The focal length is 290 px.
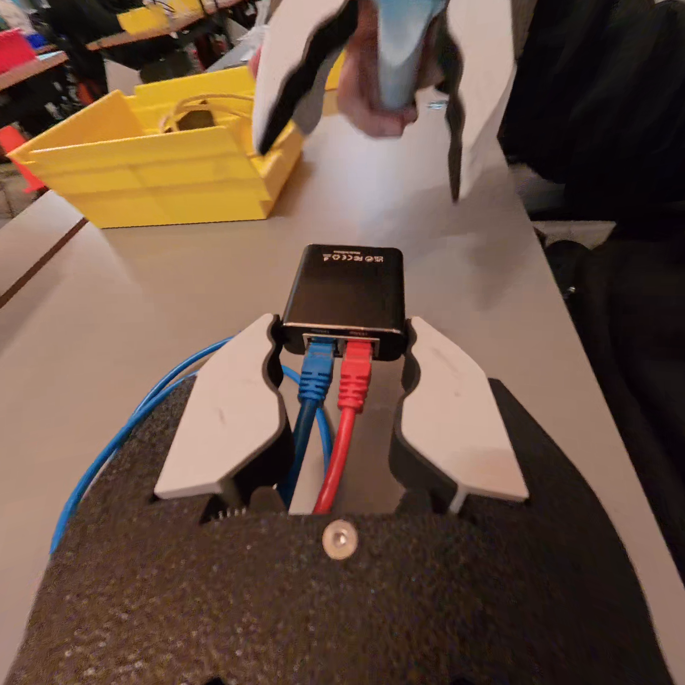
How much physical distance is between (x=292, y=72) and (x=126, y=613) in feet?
0.604

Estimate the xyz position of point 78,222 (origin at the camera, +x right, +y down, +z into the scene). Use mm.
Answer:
(-400, -182, 436)

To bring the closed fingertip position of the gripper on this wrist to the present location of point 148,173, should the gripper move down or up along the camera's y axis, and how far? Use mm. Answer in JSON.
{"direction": "up", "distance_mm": 177}

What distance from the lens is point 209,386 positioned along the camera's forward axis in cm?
8.6

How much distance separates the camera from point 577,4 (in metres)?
0.182

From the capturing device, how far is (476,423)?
0.075m

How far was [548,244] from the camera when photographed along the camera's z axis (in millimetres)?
352

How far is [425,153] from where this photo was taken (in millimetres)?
387

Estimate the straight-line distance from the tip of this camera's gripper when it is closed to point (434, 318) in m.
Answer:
0.115

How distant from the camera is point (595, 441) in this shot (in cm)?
16.4

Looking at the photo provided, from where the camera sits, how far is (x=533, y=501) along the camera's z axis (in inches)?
2.30

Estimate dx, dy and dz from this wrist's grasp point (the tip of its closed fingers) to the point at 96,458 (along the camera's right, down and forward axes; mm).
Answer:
(-165, 88, 50)

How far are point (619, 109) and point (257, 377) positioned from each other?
0.322 metres

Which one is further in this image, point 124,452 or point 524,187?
point 524,187

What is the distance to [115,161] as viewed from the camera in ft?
1.018

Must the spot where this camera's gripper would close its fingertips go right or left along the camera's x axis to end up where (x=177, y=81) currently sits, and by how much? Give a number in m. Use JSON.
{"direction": "left", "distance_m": 0.237}

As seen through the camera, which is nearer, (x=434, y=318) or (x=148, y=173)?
(x=434, y=318)

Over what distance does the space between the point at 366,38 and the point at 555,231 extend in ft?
1.018

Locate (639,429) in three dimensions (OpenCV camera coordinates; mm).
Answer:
(187, 55, 181)

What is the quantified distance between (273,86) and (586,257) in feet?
1.056

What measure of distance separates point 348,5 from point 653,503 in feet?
0.995

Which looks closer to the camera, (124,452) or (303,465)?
(124,452)

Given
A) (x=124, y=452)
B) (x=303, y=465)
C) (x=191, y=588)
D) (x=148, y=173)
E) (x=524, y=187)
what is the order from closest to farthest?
(x=191, y=588)
(x=124, y=452)
(x=303, y=465)
(x=148, y=173)
(x=524, y=187)

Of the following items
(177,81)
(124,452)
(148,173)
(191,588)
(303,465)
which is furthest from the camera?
(177,81)

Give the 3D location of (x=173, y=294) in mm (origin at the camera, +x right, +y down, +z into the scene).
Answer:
(-177, -51, 301)

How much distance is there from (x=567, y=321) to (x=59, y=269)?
1.811 ft

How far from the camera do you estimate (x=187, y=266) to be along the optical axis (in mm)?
327
